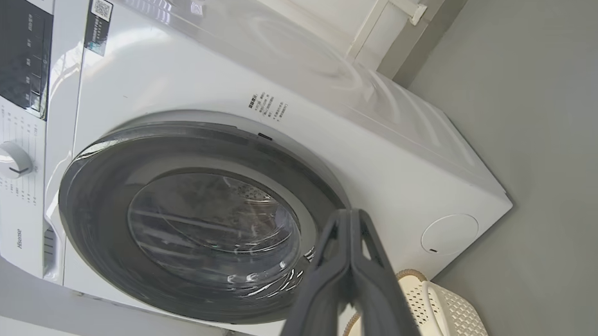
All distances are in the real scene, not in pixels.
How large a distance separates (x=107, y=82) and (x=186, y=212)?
0.757ft

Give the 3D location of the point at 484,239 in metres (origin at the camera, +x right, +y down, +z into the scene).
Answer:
(0.340, 0.132, 0.540)

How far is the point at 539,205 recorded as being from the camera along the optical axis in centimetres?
46.0

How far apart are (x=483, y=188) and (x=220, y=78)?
0.414m

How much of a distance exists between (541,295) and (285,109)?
44.8 cm

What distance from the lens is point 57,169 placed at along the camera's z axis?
0.444 metres

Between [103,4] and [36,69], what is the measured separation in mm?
118

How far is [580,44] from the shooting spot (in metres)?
0.481

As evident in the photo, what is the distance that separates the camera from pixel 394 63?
1.025 m

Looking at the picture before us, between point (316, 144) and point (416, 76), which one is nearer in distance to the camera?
point (316, 144)

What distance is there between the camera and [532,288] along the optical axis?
1.395 feet

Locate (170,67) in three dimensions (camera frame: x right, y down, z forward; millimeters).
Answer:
(-146, -115, 376)

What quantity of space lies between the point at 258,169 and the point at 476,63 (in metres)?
0.666

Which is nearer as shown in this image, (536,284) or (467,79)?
(536,284)

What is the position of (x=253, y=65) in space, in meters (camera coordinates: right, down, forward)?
(-0.055, -0.123, 0.383)

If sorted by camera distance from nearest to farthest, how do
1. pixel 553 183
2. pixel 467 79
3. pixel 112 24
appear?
1. pixel 112 24
2. pixel 553 183
3. pixel 467 79

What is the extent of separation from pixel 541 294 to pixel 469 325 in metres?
0.121

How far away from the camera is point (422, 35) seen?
0.940m

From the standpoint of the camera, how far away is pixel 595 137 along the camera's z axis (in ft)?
1.338

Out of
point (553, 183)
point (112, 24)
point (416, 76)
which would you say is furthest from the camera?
point (416, 76)

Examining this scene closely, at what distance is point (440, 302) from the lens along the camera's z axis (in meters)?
0.408

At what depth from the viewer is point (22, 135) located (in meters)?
0.423
